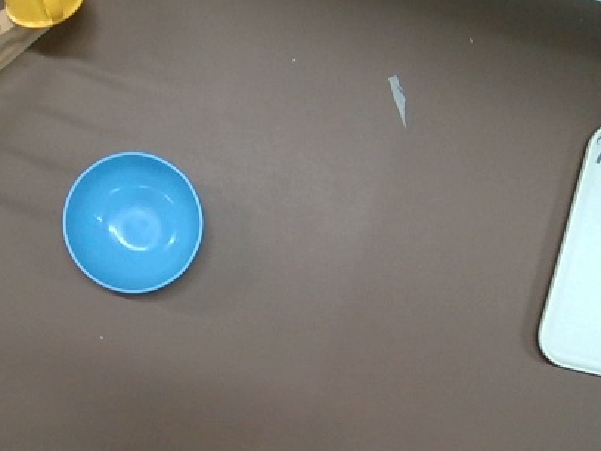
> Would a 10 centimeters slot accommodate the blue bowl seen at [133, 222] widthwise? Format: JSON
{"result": false}
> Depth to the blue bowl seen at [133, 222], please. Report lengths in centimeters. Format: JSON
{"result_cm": 58.7}
